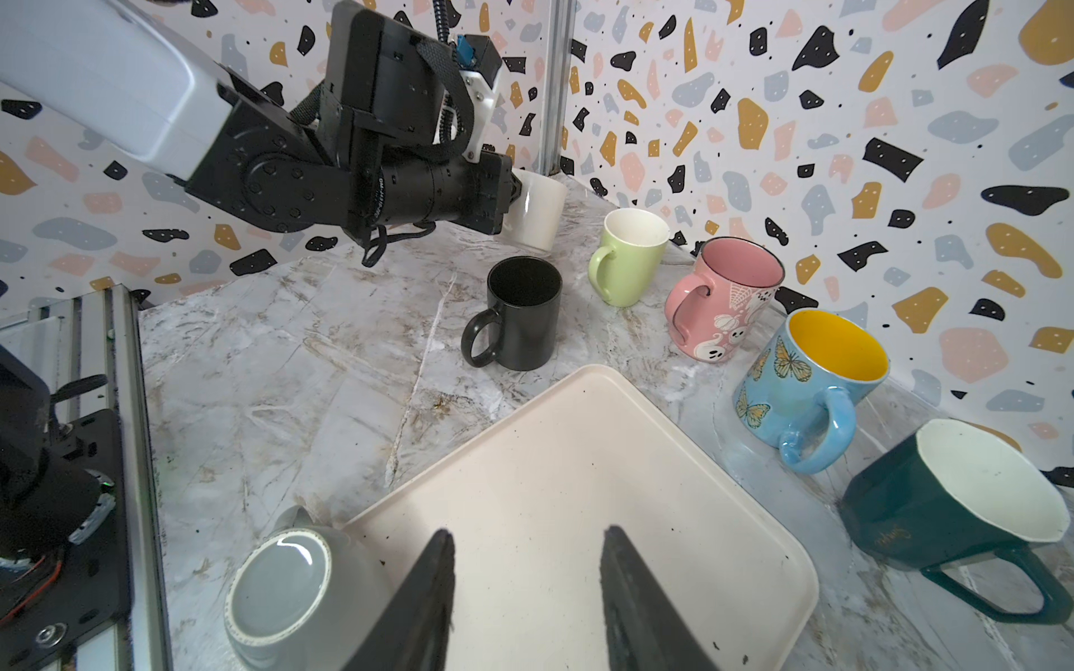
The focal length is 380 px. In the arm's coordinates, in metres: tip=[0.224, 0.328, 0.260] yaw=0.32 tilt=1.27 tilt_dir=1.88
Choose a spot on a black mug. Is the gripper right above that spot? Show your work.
Black mug: pixel (520, 317)
Spot straight below the gripper: below the picture
Gap right in the picture ≈ 0.002 m
Gap up in the picture ≈ 0.250 m
Picture right, in the arm's axes = (cos(yaw), sin(yaw)) = (cos(0.32), sin(0.32)) = (0.949, 0.315)
Picture up, in the arm's axes = (-sin(yaw), cos(yaw)) = (-0.315, 0.949)
Move = gap right × picture right + gap up × picture up = 0.002 × (0.949, 0.315) + 0.250 × (-0.315, 0.949) = (-0.077, 0.238) m
New position = tip + move = (0.224, 0.328) + (-0.077, 0.238) = (0.147, 0.566) m
Distance to move = √((-0.077)² + 0.238²) = 0.250 m
Lined up (within 0.02 m)? 0.250 ≥ 0.02, so no
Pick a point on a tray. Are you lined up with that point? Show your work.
Tray: pixel (587, 462)
Spot straight below the gripper: below the picture
Gap right in the picture ≈ 0.072 m
Gap up in the picture ≈ 0.149 m
Picture right, in the arm's axes = (cos(yaw), sin(yaw)) = (cos(0.32), sin(0.32)) = (0.949, 0.315)
Picture up, in the arm's axes = (-sin(yaw), cos(yaw)) = (-0.315, 0.949)
Move = gap right × picture right + gap up × picture up = 0.072 × (0.949, 0.315) + 0.149 × (-0.315, 0.949) = (0.021, 0.164) m
New position = tip + move = (0.224, 0.328) + (0.021, 0.164) = (0.245, 0.492) m
Distance to move = √(0.021² + 0.164²) = 0.165 m
Lined up (within 0.02 m)? 0.165 ≥ 0.02, so no
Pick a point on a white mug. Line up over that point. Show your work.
White mug: pixel (311, 590)
Spot straight below the gripper: below the picture
Gap right in the picture ≈ -0.109 m
Gap up in the picture ≈ 0.024 m
Picture right, in the arm's axes = (cos(yaw), sin(yaw)) = (cos(0.32), sin(0.32)) = (0.949, 0.315)
Picture up, in the arm's axes = (-sin(yaw), cos(yaw)) = (-0.315, 0.949)
Move = gap right × picture right + gap up × picture up = -0.109 × (0.949, 0.315) + 0.024 × (-0.315, 0.949) = (-0.111, -0.012) m
New position = tip + move = (0.224, 0.328) + (-0.111, -0.012) = (0.113, 0.316) m
Distance to move = √((-0.111)² + (-0.012)²) = 0.112 m
Lined up to begin with (within 0.02 m)? 0.112 ≥ 0.02, so no
